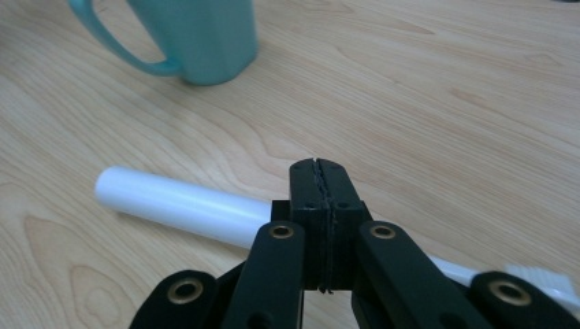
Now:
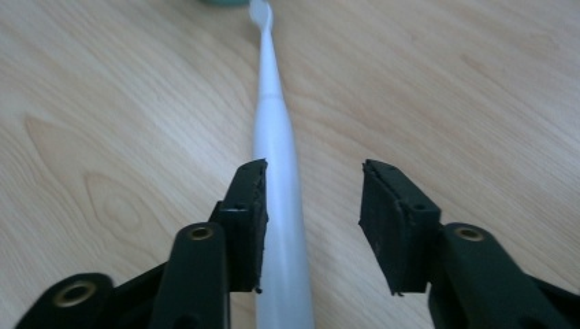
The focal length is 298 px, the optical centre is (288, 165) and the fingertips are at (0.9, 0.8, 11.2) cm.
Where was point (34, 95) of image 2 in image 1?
[36, 194]
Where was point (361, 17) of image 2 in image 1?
[339, 71]
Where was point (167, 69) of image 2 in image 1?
[154, 152]
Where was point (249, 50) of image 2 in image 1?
[231, 121]
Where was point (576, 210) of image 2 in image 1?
out of view
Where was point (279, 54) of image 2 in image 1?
[260, 120]
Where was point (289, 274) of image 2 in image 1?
out of view
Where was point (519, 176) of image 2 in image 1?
[546, 212]
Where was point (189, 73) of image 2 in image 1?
[174, 152]
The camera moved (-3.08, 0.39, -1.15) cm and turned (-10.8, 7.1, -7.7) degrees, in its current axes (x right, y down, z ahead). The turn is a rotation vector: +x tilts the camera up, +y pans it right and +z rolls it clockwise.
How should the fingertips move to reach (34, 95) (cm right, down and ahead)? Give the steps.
In image 1: (36, 194)
Lens distortion: small
Without the rotation = (36, 194) rotated by (10.8, -7.1, 7.7) degrees = (-36, 96)
Parallax in x = -36 − 34 = -70 px
Pixels from centre = -36 − 288 = -324 px
Depth = (focal length × move right − pixels from centre × move ahead) ÷ parallax = (298 × (-3.08) − (-324) × (-1.15)) ÷ (-70) = (-917.84 − 372.6) ÷ (-70) = -1290.44 ÷ (-70) = 18.4 cm
Right of the camera ≈ -15.9 cm
Down from the camera ≈ -4.4 cm
From the fingertips = (right, down, depth) − fingertips = (-15.9, -4.4, 18.4) − (0.9, 0.8, 11.2) = (-16.8, -5.2, 7.2) cm
Between the fingers? no
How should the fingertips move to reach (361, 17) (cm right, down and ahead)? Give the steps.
In image 1: (339, 71)
Lens distortion: small
Without the rotation = (339, 71) rotated by (10.8, -7.1, 7.7) degrees = (321, 13)
Parallax in x = 321 − 361 = -40 px
Pixels from centre = 321 − 288 = 33 px
Depth = (focal length × move right − pixels from centre × move ahead) ÷ parallax = (298 × (-3.08) − 33 × (-1.15)) ÷ (-40) = (-917.84 − (-37.95)) ÷ (-40) = -879.89 ÷ (-40) = 22.0 cm
Right of the camera = (x − centre x) × depth ÷ focal length = (361 − 288) × 22.0 ÷ 298 = 5.4 cm
Down from the camera = (y − centre y) × depth ÷ focal length = (17 − 165) × 22.0 ÷ 298 = -10.9 cm
From the fingertips = (right, down, depth) − fingertips = (5.4, -10.9, 22.0) − (0.9, 0.8, 11.2) = (4.5, -11.7, 10.8) cm
Between the fingers? no
